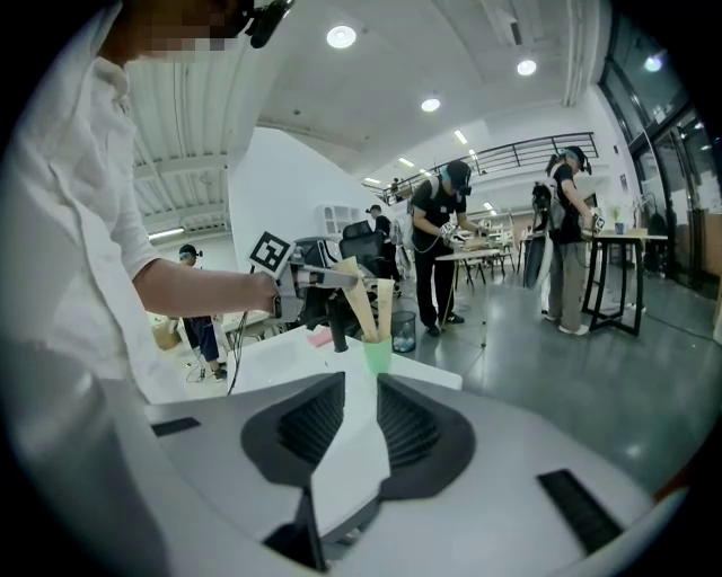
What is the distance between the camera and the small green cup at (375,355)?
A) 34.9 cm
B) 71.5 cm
A
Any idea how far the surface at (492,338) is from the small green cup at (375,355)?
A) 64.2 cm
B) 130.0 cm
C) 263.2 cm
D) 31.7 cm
B
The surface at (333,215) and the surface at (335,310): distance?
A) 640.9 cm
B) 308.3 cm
B
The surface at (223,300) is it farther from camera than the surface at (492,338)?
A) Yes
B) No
B
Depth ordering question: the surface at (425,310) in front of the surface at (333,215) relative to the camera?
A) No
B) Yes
B
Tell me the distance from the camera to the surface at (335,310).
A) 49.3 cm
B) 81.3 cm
A
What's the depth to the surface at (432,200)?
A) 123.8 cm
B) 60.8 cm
A
